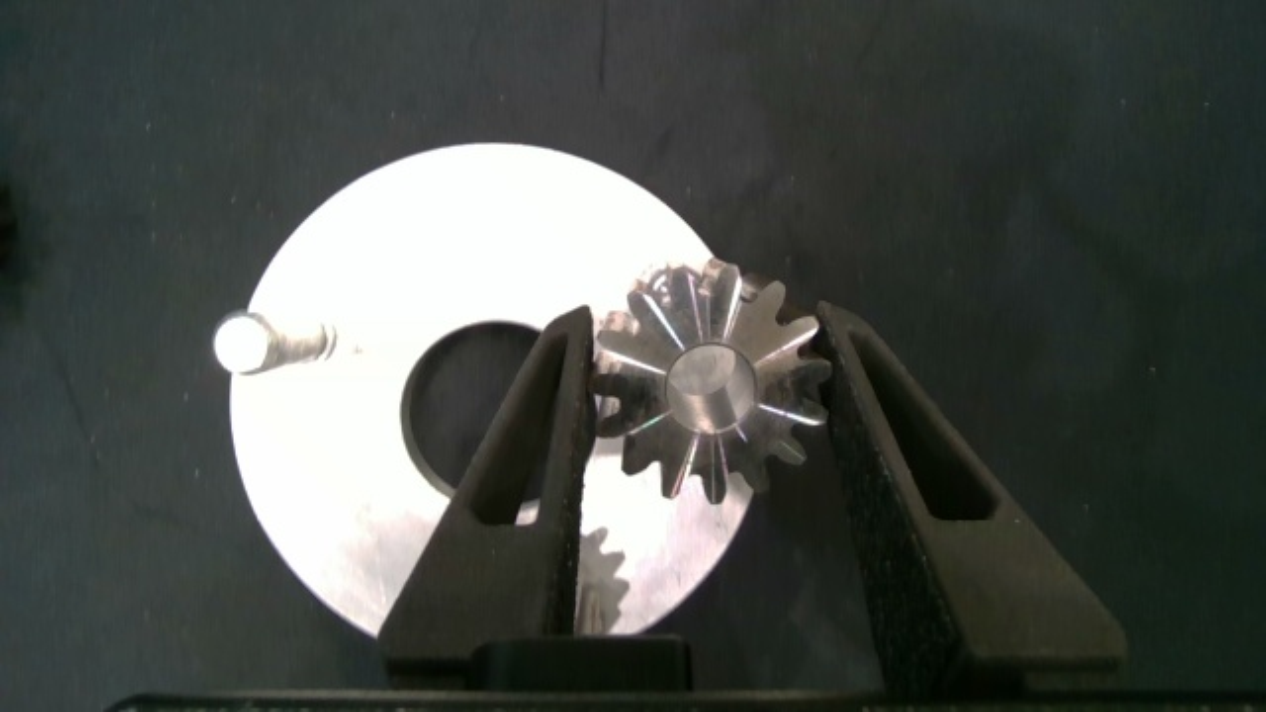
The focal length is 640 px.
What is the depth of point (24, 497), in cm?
17.2
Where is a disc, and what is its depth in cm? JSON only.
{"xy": [489, 230], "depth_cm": 15.9}
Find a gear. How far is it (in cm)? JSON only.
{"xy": [705, 378], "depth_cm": 10.8}
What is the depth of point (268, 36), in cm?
16.1
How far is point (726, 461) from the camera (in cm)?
11.0
